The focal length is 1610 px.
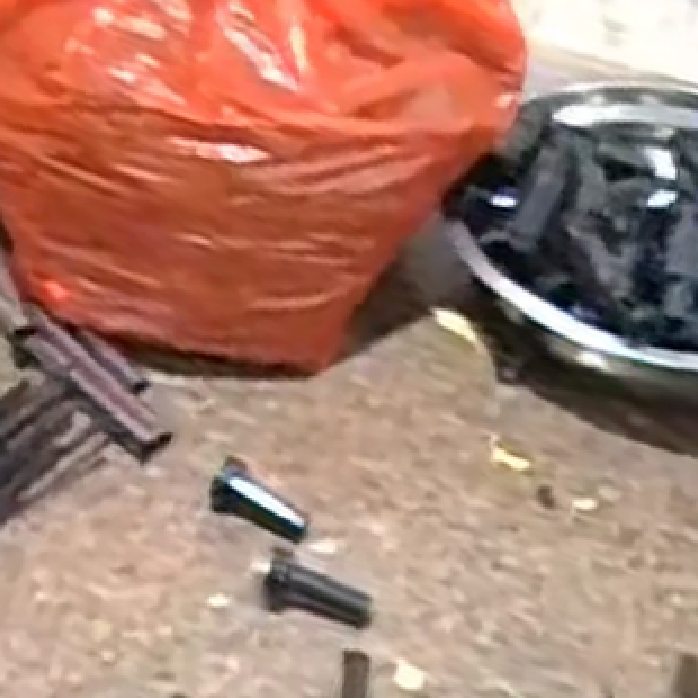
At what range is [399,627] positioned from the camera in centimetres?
57.3

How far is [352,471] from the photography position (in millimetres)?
626

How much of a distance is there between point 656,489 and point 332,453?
4.96 inches

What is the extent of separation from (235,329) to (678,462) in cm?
18.4

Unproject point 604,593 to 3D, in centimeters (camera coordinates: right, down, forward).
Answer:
(9.1, 8.6, 59.2)

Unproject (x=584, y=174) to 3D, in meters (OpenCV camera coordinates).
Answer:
(0.101, -0.075, 0.696)

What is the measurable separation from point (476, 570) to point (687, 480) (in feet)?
0.339

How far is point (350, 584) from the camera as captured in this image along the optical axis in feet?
1.904

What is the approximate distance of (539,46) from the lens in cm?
80.6

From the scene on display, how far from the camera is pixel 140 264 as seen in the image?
64.2 centimetres

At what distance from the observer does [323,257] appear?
613 mm

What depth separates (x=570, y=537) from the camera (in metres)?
0.612

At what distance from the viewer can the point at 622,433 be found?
2.176 ft

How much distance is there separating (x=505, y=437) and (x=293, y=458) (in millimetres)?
86

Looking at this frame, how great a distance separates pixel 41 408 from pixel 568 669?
8.49 inches

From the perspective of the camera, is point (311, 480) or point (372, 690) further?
point (311, 480)

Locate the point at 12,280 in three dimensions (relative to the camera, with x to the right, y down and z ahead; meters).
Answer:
(-0.139, -0.028, 0.659)

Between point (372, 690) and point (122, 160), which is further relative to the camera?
point (122, 160)

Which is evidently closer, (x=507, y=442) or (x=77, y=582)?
(x=77, y=582)

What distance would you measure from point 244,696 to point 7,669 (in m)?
0.078

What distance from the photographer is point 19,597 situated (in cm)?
56.0
